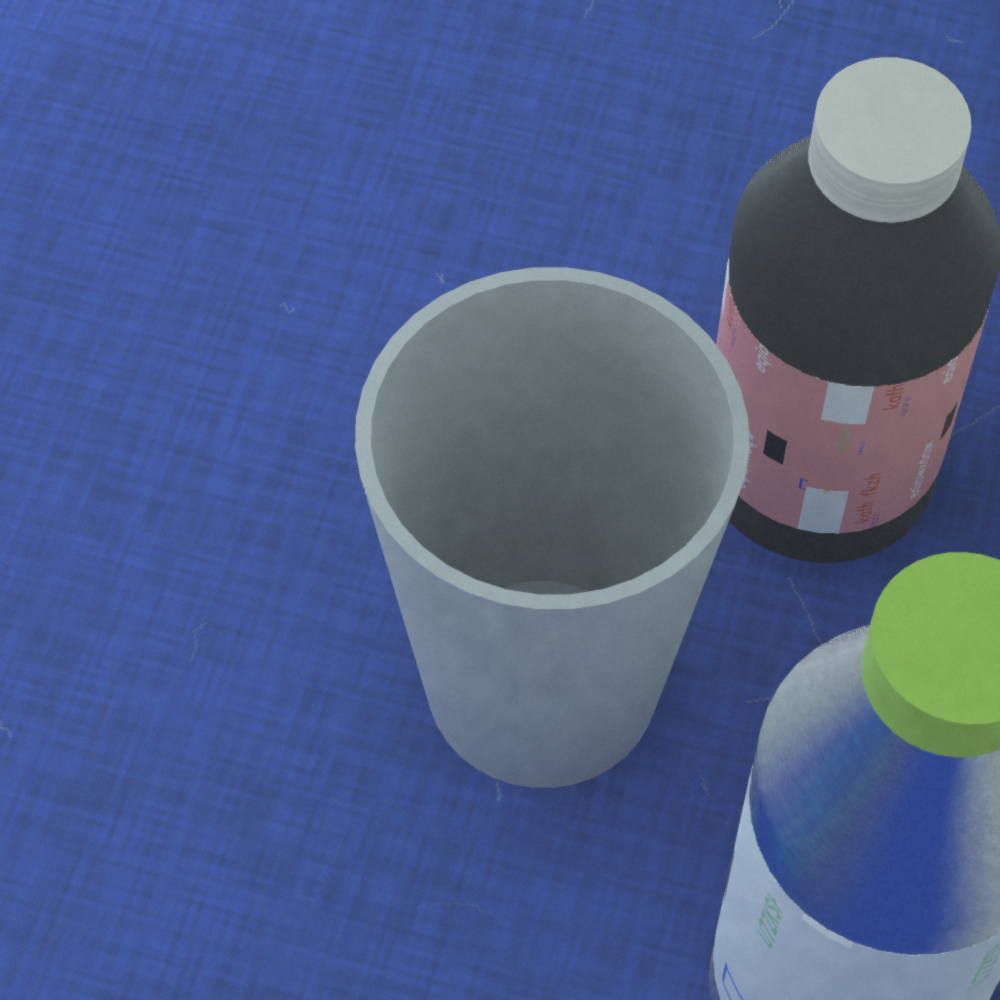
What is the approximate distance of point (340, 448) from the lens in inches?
25.20

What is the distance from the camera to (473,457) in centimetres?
57.1

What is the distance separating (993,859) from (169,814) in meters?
0.212

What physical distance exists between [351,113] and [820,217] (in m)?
0.188

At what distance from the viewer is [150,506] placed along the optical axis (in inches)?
24.90

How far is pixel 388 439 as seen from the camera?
0.531m

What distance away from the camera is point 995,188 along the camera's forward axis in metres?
0.676

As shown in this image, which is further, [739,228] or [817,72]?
[817,72]

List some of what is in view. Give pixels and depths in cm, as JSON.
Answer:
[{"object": "cup", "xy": [549, 495], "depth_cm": 59.0}]

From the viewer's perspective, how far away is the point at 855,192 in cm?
52.0

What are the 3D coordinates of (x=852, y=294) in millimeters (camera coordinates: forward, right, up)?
(538, 70, 41)

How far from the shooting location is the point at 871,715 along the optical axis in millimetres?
441

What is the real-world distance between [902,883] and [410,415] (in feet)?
0.477

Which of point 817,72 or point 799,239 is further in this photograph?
point 817,72

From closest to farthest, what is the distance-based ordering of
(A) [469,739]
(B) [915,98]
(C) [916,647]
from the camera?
(C) [916,647]
(B) [915,98]
(A) [469,739]

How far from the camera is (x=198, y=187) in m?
0.676

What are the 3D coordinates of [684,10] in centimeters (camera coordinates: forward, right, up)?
(70.2, 4.8, 12.7)

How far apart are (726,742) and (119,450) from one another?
159 millimetres
